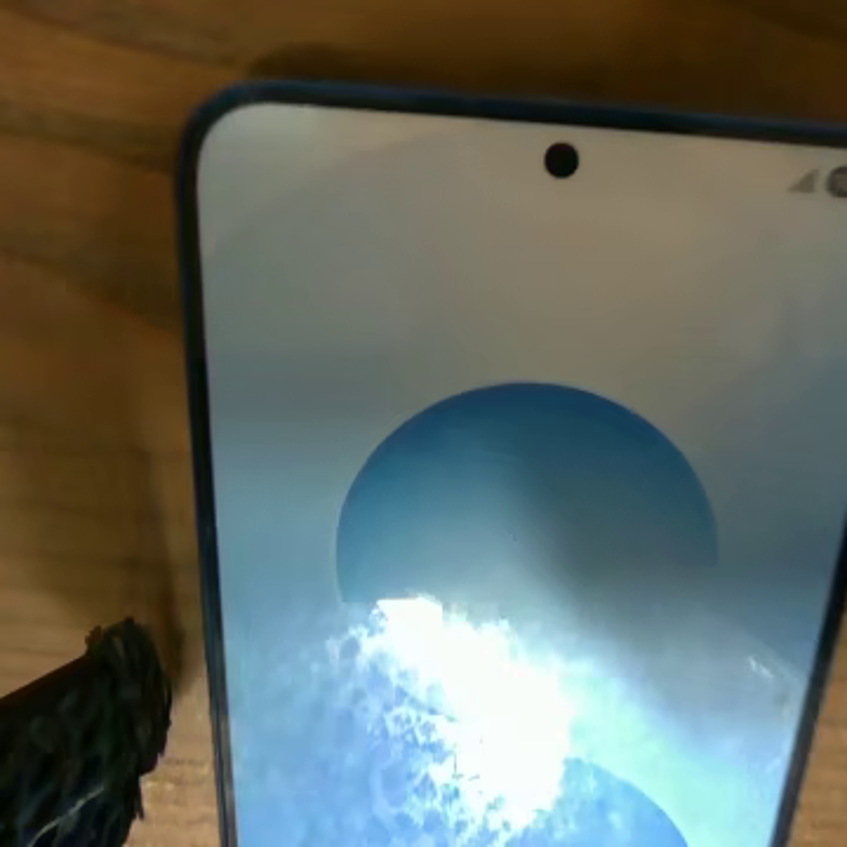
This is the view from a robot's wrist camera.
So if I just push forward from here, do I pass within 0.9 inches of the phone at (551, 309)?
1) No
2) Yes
1)
